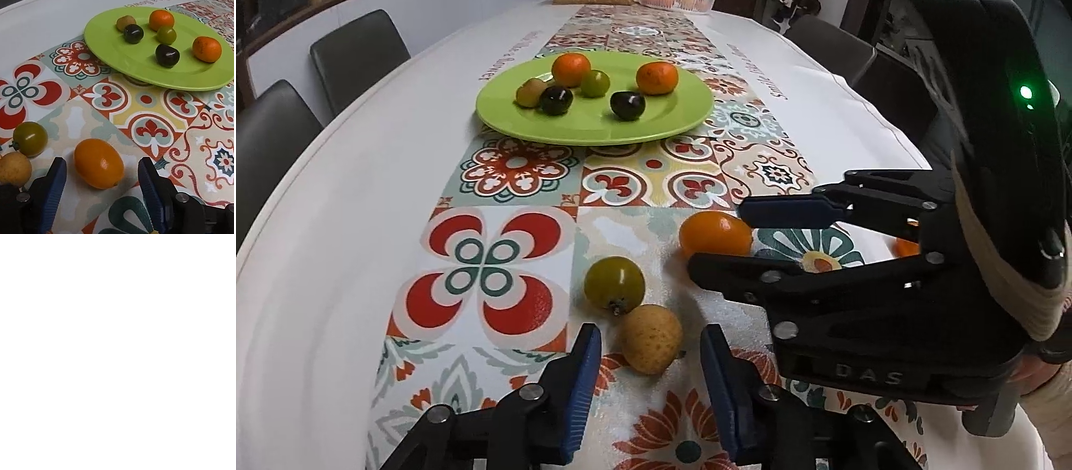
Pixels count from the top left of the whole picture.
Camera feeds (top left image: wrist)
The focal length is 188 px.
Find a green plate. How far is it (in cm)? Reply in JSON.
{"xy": [130, 65], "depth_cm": 18.8}
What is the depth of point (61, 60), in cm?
22.1
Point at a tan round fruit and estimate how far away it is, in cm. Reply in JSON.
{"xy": [14, 168], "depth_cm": 11.3}
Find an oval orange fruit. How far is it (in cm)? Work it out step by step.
Position in the image: (98, 163)
Edge pixels: (82, 179), (113, 147)
Apparent size = √((113 − 82)² + (179 − 147)²) = 45 px
Actual size ≈ 2.9 cm
Depth = focal length × actual size / apparent size = 188 × 2.9 / 45 = 12.1 cm
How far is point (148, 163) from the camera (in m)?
0.109
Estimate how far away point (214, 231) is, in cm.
6.2
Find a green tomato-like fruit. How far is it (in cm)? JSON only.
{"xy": [30, 135], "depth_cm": 13.0}
